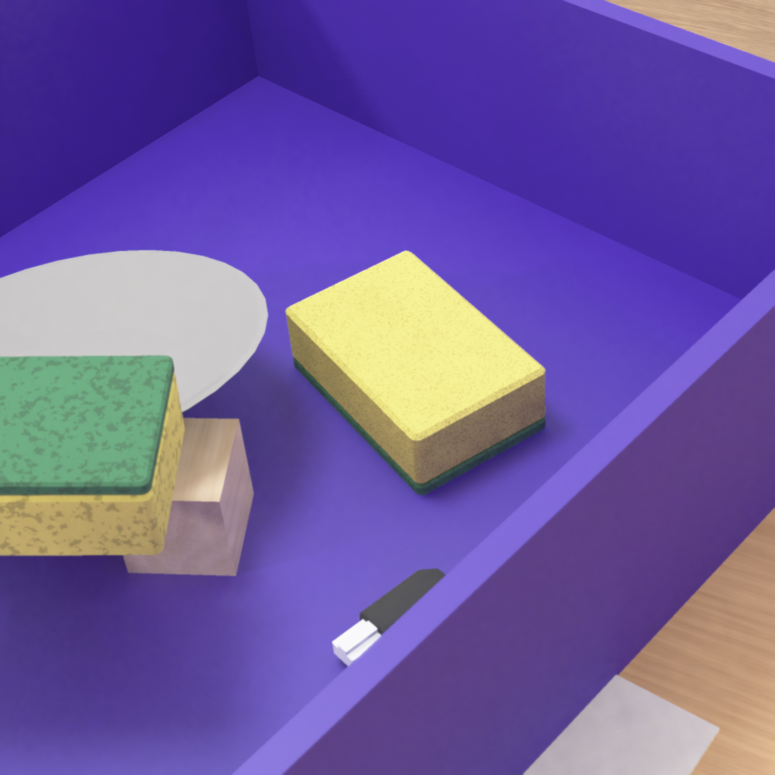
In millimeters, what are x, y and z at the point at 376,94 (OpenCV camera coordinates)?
(-6, -151, 792)

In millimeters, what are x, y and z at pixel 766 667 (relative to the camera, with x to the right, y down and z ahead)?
(136, 100, 553)

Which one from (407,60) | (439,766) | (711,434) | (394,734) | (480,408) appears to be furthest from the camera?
(407,60)

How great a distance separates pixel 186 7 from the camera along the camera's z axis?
0.794 meters

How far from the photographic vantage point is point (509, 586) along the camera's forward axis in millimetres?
453

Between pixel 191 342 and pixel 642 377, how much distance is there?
192mm

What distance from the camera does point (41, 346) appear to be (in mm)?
657

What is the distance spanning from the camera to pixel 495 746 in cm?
49.8

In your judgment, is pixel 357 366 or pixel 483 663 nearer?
pixel 483 663

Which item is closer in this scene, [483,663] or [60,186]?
[483,663]

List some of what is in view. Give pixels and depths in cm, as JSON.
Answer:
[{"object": "sponge", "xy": [417, 370], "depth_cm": 62.4}]

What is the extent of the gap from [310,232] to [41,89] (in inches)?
5.78

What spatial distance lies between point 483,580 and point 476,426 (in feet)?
0.591

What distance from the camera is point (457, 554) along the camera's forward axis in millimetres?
598

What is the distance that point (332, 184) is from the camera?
779 mm

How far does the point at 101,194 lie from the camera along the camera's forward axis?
0.787 metres

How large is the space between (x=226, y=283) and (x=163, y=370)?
131mm

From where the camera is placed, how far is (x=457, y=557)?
1.959 feet
